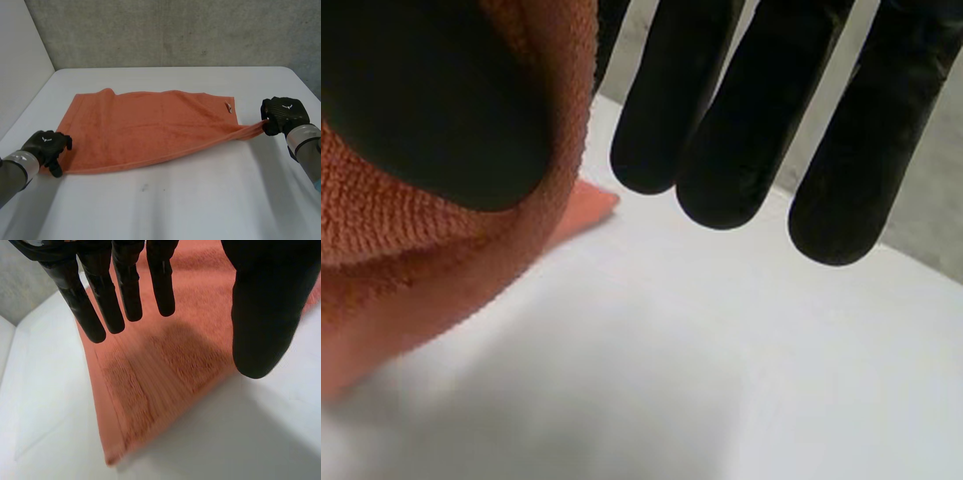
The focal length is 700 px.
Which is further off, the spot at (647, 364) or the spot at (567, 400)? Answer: The spot at (647, 364)
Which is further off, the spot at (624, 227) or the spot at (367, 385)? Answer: The spot at (624, 227)
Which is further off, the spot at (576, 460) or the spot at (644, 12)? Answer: The spot at (644, 12)
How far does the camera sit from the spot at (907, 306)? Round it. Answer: 50 cm
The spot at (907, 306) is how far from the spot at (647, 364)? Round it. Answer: 29 cm
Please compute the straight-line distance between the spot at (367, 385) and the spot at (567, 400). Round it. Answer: 7 cm
